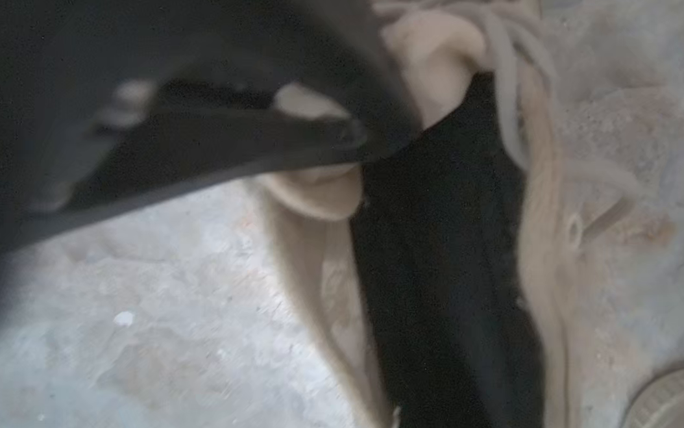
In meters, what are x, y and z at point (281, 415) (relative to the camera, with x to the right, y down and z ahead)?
(-0.025, 0.087, 0.215)

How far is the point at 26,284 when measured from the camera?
24.5 centimetres

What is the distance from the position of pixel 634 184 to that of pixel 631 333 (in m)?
0.059

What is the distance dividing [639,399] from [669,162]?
0.307 feet

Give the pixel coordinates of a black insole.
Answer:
(446, 292)

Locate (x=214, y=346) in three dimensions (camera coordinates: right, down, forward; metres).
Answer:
(-0.056, 0.057, 0.221)

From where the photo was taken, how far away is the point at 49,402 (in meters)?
0.248

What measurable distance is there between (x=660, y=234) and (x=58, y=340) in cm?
28.1

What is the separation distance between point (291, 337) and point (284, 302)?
0.050 ft

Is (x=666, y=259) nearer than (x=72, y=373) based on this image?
Yes

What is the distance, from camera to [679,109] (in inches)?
6.10

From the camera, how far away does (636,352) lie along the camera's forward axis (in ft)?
0.548

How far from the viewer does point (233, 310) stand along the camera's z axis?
217 millimetres

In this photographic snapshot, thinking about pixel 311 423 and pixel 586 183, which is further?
pixel 311 423

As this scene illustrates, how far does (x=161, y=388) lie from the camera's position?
23.1 centimetres

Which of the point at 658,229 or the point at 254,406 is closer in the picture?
the point at 658,229

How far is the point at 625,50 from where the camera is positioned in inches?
6.28

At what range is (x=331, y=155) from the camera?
93 mm
